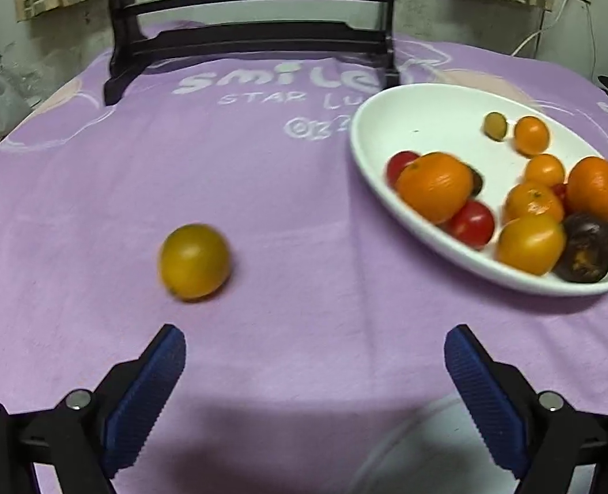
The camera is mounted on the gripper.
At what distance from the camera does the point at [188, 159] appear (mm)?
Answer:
Around 265 millimeters.
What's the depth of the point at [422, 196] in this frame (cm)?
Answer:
18.0 centimeters.
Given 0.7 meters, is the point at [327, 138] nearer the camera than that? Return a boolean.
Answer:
True
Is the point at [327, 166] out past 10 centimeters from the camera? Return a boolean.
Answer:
True
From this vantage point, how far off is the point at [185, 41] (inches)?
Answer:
Estimated at 15.1 inches.
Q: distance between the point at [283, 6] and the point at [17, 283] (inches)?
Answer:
That's roughly 38.8 inches.
